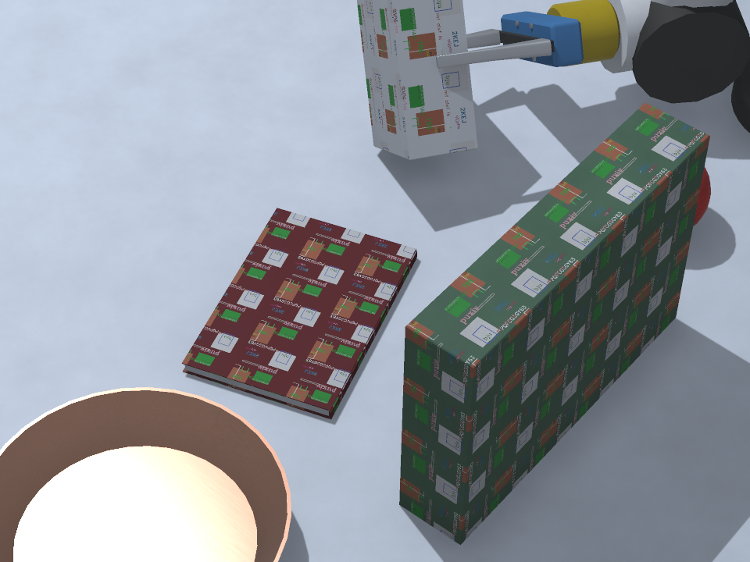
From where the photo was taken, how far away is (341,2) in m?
1.926

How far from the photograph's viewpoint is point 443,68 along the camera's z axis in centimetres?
167.4

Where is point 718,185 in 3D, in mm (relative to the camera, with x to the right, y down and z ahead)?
(312, -87, 1756)

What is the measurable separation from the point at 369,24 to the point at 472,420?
0.479m

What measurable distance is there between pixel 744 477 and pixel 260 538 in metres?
0.387

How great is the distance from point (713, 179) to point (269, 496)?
21.41 inches

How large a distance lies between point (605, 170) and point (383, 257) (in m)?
0.277

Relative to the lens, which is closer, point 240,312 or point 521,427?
point 521,427

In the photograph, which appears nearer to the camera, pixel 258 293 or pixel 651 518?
pixel 651 518

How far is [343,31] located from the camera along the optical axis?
189.6 centimetres

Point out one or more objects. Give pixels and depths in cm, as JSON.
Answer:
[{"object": "box", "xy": [546, 321], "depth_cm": 139.9}]

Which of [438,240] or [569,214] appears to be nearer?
[569,214]

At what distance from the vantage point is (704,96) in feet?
5.852

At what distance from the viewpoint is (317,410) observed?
61.82 inches

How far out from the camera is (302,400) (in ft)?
5.138

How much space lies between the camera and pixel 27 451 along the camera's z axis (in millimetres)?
1503

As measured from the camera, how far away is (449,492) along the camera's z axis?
1.449 meters

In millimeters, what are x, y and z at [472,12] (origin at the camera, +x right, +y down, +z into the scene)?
(96, -266, 1917)
